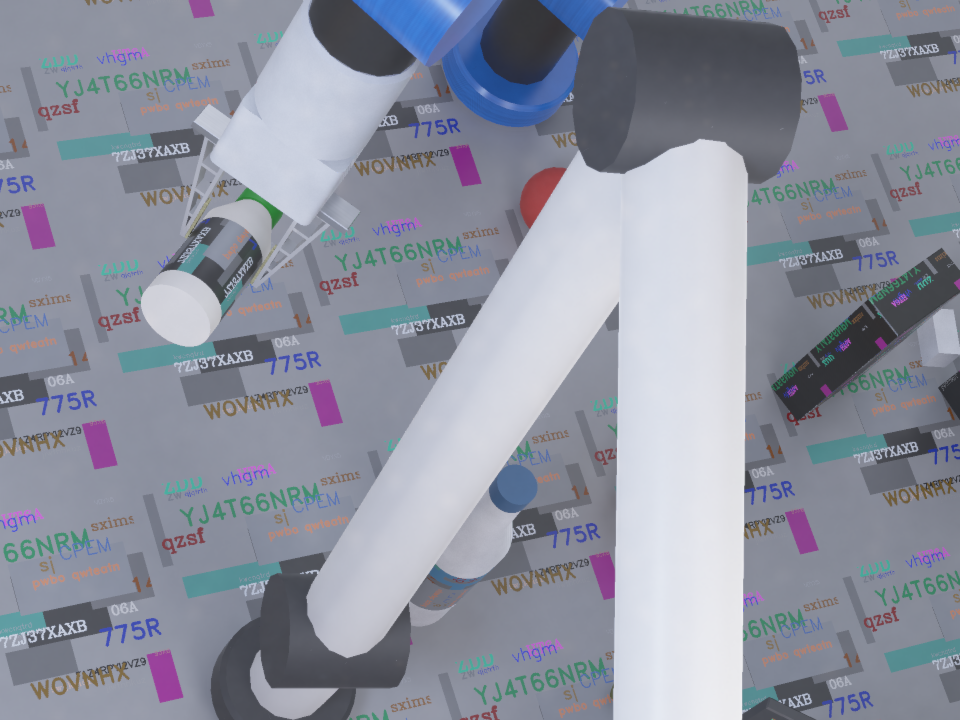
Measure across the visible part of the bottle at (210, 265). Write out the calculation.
Physical size ≈ 4.7 cm
Opposite edges: (183, 244), (243, 290)
Apparent size = √((243 - 183)² + (290 - 244)²) = 76 px
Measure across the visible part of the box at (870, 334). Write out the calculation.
Physical size ≈ 4.2 cm
Opposite edges: (852, 313), (886, 354)
Apparent size = √((886 - 852)² + (354 - 313)²) = 53 px
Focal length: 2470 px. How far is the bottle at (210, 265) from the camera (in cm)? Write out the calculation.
Distance from the camera = focal length × physical size / apparent size = 2470 × 4.7 / 76 = 152.8 cm
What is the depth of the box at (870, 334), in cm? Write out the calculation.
Distance from the camera = focal length × physical size / apparent size = 2470 × 4.2 / 53 = 195.7 cm
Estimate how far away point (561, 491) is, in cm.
199.2
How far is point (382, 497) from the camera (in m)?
1.527
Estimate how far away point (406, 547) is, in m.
1.542
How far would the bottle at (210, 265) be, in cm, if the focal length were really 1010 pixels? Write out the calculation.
Distance from the camera = focal length × physical size / apparent size = 1010 × 4.7 / 76 = 62.5 cm
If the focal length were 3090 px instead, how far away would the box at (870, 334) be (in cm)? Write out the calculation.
Distance from the camera = focal length × physical size / apparent size = 3090 × 4.2 / 53 = 244.9 cm
